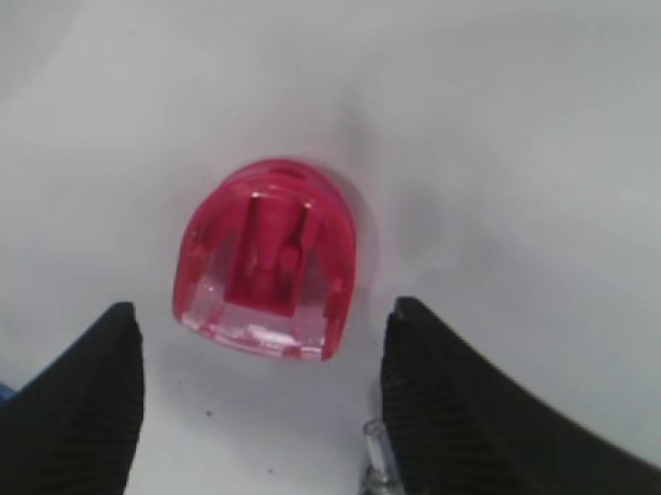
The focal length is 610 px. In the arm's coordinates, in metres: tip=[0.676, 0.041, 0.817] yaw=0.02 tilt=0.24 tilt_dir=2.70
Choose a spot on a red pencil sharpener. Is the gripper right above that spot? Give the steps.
Red pencil sharpener: pixel (266, 269)
Spot straight below the gripper: (263, 303)
Gap right in the picture: about 0.000 m
Gap up in the picture: about 0.007 m
Picture right, in the arm's axes = (cos(yaw), sin(yaw)) = (cos(0.02), sin(0.02)) = (1.000, 0.020)
Picture up, in the arm's axes = (-sin(yaw), cos(yaw)) = (-0.020, 1.000)
Move = gap right * picture right + gap up * picture up = 0.000 * (1.000, 0.020) + 0.007 * (-0.020, 1.000) = (0.000, 0.007) m
Goal = tip + move = (0.676, 0.041) + (0.000, 0.007) = (0.676, 0.048) m
Length of the move = sqrt(0.000^2 + 0.007^2) = 0.007 m
Lined up (within 0.02 m)? 0.007 < 0.02, so yes
